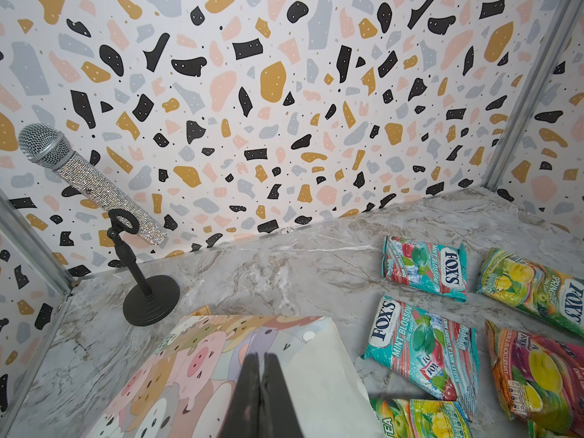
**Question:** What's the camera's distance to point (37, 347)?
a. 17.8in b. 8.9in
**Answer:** a. 17.8in

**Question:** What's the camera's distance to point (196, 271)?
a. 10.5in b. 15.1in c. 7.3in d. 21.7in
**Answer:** d. 21.7in

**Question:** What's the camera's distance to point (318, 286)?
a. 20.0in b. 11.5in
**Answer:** a. 20.0in

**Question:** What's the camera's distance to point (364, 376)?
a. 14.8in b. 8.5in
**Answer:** a. 14.8in

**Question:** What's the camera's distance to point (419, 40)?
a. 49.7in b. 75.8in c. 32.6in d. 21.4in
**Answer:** d. 21.4in

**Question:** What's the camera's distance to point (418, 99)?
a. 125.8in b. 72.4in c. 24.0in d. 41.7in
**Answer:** c. 24.0in

